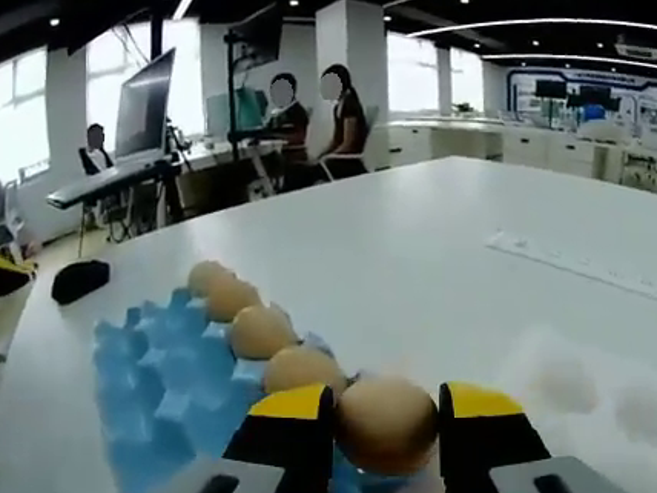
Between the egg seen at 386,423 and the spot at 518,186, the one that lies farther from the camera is the spot at 518,186.
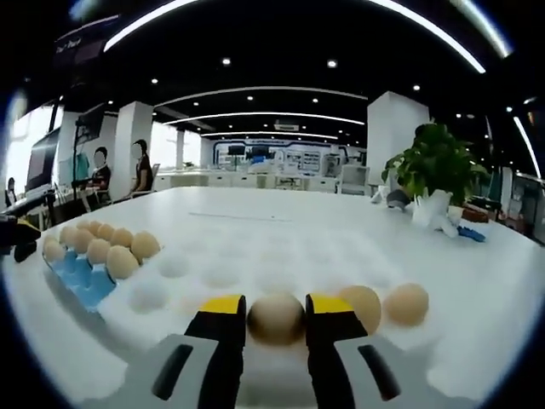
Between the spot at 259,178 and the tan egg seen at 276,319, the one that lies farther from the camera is the spot at 259,178.
